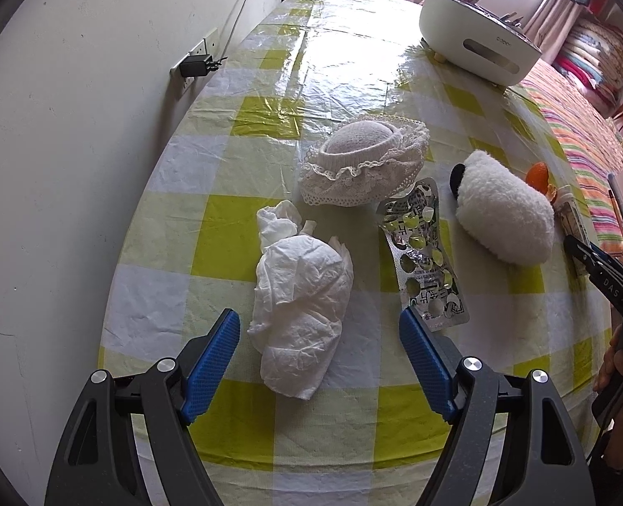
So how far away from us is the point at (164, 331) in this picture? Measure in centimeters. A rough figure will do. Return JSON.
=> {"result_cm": 13}
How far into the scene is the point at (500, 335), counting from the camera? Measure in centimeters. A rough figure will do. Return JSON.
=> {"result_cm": 14}
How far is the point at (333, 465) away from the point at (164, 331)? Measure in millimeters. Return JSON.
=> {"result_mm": 124}
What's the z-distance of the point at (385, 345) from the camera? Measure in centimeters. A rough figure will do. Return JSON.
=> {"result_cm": 14}
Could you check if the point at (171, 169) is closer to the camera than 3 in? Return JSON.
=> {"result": false}
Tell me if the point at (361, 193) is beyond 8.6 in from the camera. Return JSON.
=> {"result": false}
